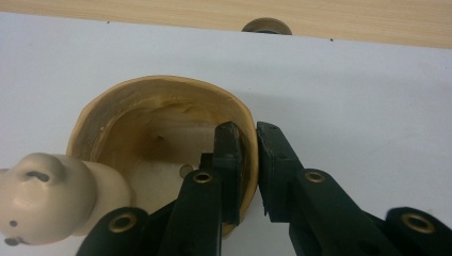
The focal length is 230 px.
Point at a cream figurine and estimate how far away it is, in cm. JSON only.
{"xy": [50, 194], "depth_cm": 6.3}
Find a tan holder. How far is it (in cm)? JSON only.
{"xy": [161, 113], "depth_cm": 11.0}
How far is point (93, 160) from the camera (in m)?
0.09
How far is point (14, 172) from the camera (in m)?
0.06
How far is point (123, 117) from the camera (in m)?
0.09
